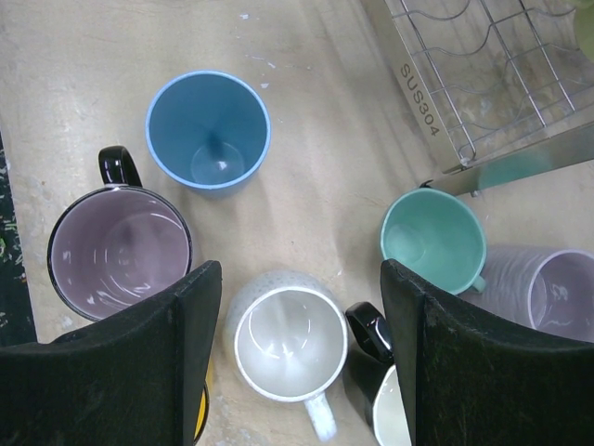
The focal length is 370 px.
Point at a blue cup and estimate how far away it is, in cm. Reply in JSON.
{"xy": [207, 118], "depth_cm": 29.3}
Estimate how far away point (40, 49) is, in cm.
31.6
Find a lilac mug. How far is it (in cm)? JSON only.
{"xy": [121, 246], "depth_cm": 29.2}
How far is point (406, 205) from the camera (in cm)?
31.4
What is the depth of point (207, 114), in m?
0.286
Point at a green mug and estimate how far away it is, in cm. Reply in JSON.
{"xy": [432, 232], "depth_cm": 34.4}
